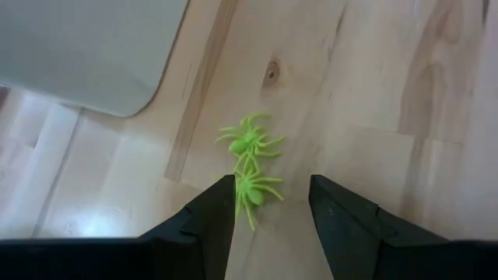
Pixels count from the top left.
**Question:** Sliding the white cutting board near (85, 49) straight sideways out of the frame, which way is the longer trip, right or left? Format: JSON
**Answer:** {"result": "right"}

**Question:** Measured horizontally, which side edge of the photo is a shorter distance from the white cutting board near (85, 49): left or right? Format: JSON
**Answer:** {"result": "left"}

